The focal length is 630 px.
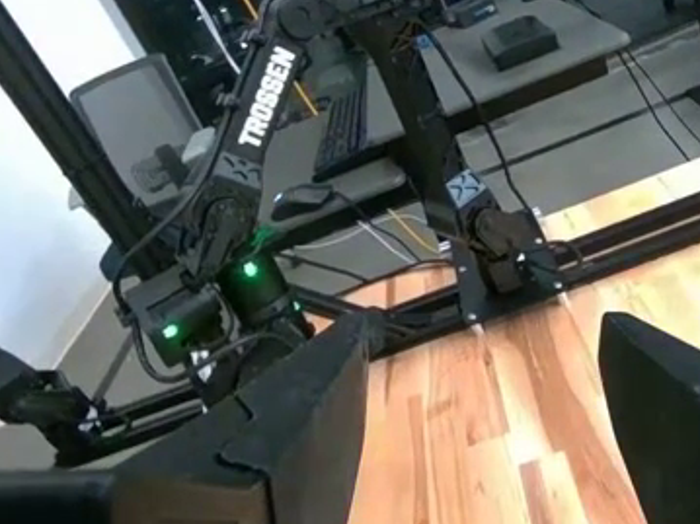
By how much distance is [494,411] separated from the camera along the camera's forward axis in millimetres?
628

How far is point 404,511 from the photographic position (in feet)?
1.918

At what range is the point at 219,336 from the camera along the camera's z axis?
23.15 inches

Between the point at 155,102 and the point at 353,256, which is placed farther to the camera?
the point at 155,102

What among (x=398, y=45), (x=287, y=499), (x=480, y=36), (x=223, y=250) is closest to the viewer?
(x=287, y=499)

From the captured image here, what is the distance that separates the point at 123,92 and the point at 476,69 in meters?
2.029

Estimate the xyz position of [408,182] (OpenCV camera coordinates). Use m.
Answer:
(0.103, -0.138, 1.084)

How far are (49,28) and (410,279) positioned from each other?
2.949m

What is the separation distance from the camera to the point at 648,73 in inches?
123.57

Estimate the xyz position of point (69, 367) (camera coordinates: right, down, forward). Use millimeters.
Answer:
(-1337, 502, 3273)

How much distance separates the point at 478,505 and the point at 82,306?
10.216 ft

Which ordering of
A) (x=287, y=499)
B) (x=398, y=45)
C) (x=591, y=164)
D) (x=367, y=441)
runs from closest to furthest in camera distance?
(x=287, y=499) < (x=398, y=45) < (x=367, y=441) < (x=591, y=164)

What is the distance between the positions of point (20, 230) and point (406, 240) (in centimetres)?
257.6

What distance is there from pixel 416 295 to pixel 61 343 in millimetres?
2765

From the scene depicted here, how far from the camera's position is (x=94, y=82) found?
8.936 feet

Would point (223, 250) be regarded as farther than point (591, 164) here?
No

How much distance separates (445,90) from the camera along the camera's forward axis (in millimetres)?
1094

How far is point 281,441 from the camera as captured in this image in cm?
6.5

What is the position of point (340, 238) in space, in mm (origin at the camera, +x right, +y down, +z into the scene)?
(-13, -42, 1118)

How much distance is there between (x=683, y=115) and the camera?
263.2cm

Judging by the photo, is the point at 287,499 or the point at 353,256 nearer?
the point at 287,499

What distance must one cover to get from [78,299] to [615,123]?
275.0 centimetres

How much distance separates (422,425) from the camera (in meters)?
0.661
